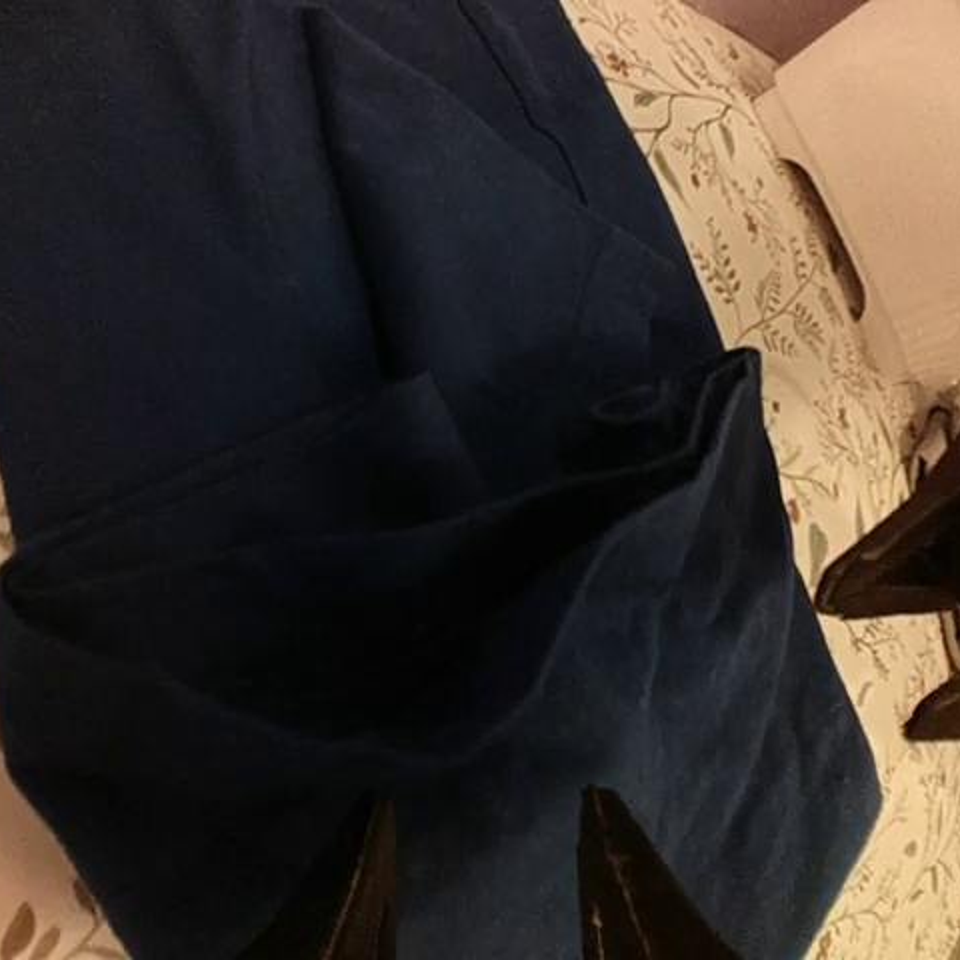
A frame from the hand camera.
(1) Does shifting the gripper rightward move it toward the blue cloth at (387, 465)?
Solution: nope
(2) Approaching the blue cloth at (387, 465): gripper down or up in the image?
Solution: up
